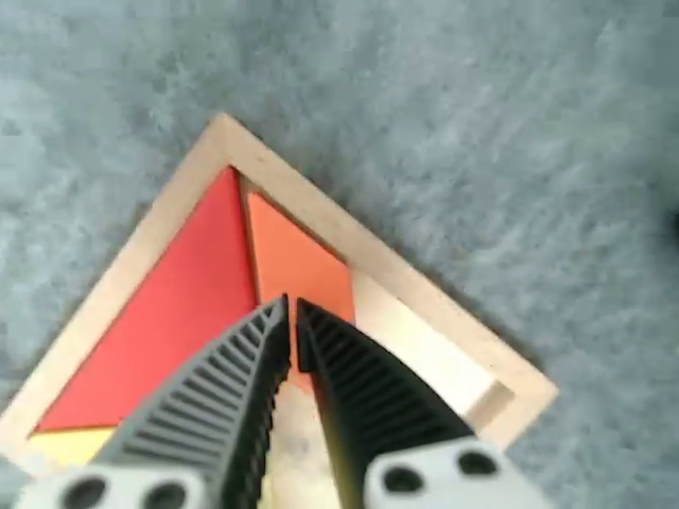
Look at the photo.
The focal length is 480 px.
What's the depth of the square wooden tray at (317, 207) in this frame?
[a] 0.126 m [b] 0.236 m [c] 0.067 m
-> a
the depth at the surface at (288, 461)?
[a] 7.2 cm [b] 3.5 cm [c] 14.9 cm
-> c
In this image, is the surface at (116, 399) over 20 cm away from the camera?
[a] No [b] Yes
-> a
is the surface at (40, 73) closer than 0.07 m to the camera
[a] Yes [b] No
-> b
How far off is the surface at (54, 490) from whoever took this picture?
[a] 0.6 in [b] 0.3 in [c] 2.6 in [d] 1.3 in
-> c
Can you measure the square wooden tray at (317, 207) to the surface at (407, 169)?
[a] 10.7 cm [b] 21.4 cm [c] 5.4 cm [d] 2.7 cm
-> d
